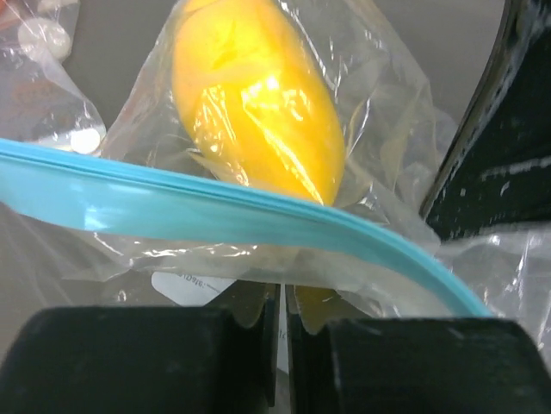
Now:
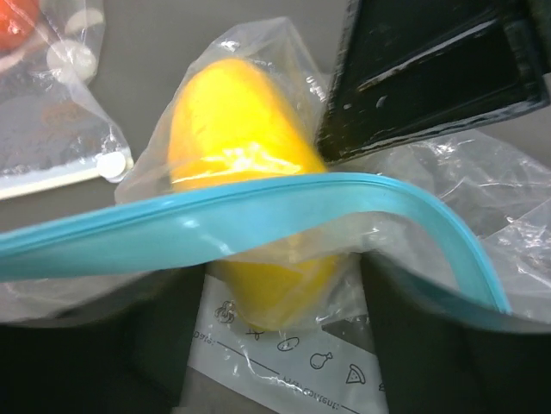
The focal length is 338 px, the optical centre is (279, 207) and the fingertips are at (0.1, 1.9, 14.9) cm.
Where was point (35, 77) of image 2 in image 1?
[6, 51]
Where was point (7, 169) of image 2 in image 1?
out of view
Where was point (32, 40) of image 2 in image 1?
[3, 16]
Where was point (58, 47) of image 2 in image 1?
[30, 24]
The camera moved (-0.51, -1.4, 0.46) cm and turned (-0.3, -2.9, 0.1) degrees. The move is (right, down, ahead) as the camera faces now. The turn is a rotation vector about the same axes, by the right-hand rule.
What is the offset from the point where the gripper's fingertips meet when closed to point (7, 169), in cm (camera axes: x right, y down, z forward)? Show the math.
Same point in image 1: out of view, so can't triangulate
Depth by eye ≈ 18.7 cm
Right of the camera ≈ -15.3 cm
Down from the camera ≈ -2.1 cm
Offset = (right, down, depth) − fingertips = (-15.3, -2.1, 18.7) − (0.1, 1.9, 14.9) = (-15.4, -4.0, 3.8) cm
Would the fingertips close on that exact spot? no
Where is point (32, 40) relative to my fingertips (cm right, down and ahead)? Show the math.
Same point in image 1: (3, 16)
Lens distortion: small
Corrected for the turn = (3, 16) rotated by (0.3, 2.9, -0.1) degrees = (29, 22)
Disparity in y = 22 − 40 = -18 px
Pixels from centre = 22 − 207 = -185 px
Depth = (focal length × move down − pixels from centre × move ahead) ÷ disparity = (338 × (-1.4) − (-185) × 0.46) ÷ (-18) = (-473.2 − (-85.1)) ÷ (-18) = -388.1 ÷ (-18) = 21.6 cm
Right of the camera ≈ -16.1 cm
Down from the camera ≈ -10.8 cm
Offset = (right, down, depth) − fingertips = (-16.1, -10.8, 21.6) − (0.1, 1.9, 14.9) = (-16.2, -12.7, 6.7) cm
Would the fingertips close on that exact spot? no
